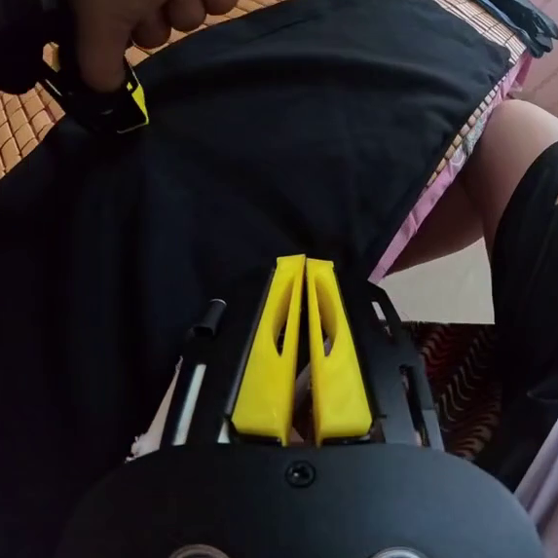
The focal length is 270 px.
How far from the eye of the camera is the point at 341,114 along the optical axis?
17.6 centimetres

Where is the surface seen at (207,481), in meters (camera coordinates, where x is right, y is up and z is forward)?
(-0.016, -0.042, 0.048)

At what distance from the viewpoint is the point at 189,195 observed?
0.17m

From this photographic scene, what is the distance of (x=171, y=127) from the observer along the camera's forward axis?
0.17 meters

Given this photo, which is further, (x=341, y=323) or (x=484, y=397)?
(x=484, y=397)

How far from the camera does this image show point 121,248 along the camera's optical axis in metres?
0.16

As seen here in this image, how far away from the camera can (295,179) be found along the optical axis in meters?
0.17

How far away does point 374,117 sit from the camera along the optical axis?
6.97 inches

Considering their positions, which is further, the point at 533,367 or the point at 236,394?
the point at 533,367

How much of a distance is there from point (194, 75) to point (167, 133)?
0.06 metres

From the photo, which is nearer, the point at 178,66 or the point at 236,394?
the point at 236,394

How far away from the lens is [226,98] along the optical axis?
178 mm

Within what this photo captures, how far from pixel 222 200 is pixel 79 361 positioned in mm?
133

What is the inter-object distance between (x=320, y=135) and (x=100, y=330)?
7.40 inches

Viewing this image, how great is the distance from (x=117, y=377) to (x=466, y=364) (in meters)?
0.35

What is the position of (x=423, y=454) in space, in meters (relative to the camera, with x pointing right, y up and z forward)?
(0.030, -0.039, 0.047)

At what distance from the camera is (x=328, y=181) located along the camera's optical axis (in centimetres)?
16.8

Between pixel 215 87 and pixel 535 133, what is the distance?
343 mm

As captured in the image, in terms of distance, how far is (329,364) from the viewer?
0.08 metres

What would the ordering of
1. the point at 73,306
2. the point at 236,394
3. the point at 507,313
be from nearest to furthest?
the point at 236,394, the point at 73,306, the point at 507,313

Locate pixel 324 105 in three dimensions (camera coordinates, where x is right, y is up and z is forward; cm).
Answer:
(3.2, 13.0, 17.8)

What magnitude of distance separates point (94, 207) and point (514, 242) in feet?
1.16

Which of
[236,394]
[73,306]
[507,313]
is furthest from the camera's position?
[507,313]
